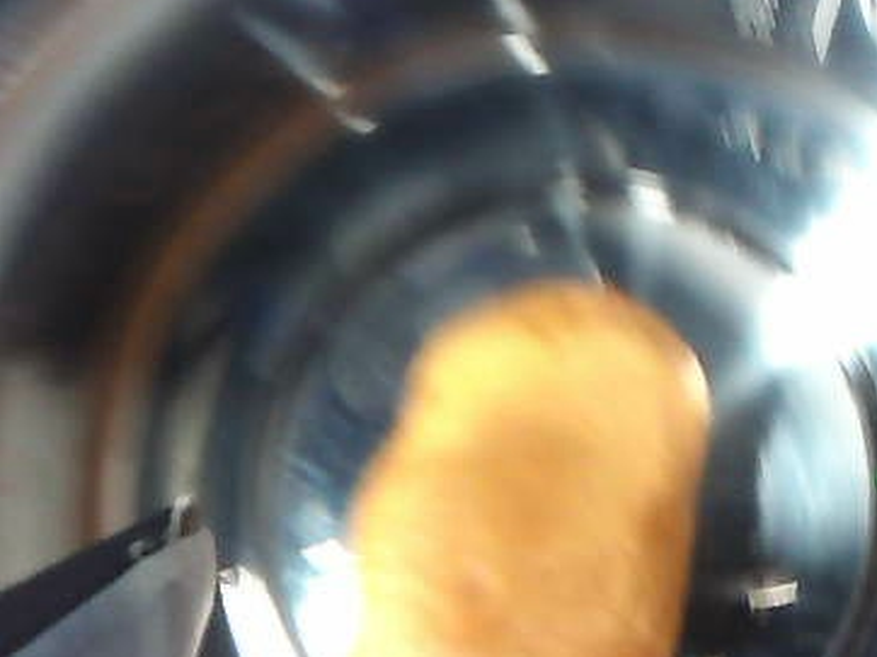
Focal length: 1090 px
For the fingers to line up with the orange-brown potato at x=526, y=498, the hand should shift 1 centimetre to the left.
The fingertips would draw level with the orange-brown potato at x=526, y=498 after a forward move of 2 centimetres.
